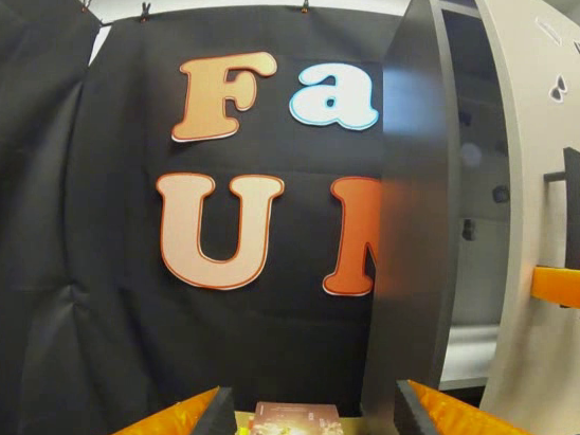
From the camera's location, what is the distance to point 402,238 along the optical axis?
48.3 cm

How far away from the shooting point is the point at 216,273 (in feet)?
2.488

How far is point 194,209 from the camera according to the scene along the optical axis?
2.538 ft

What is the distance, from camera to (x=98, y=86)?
0.821 m

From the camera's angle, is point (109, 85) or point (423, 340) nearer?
point (423, 340)

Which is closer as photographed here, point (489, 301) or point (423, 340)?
point (423, 340)

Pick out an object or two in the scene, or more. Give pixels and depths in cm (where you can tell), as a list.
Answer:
- grey cabinet (416, 201): 43.3 cm
- handle (575, 212)

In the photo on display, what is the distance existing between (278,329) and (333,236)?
27.3 centimetres

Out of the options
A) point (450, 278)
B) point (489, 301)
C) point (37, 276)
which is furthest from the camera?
point (37, 276)

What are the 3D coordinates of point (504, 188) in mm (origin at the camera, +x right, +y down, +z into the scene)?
(433, -73, 588)

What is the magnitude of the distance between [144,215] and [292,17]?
0.770m

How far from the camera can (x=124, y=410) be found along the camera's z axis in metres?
0.730

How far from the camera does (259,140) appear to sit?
792 mm

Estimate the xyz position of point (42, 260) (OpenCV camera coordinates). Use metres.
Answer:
(-0.633, 0.112, 0.691)

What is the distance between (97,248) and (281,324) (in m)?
0.522

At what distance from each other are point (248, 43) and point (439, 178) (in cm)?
77.4

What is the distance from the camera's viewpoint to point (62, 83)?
74.6 cm

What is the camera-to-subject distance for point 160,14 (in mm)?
867
